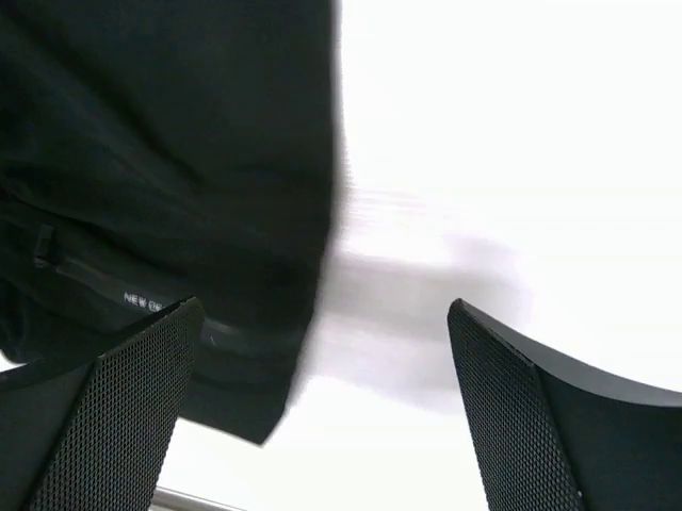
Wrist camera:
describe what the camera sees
A piece of black fabric with small white lettering lies on a bright white surface, with two dark textured gripper fingers in the foreground.
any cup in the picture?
No, there's no cup in view.
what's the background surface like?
a bright white surface
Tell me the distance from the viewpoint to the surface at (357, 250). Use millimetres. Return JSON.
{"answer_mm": 225}
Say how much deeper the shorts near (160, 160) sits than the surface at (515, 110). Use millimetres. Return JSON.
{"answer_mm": 33}
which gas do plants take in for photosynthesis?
Plants take in carbon dioxide for photosynthesis.
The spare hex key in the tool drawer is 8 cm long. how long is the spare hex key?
The spare hex key is 8 cm long.
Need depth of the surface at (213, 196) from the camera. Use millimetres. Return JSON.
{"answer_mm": 219}
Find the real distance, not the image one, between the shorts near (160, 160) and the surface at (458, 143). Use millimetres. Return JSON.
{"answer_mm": 152}
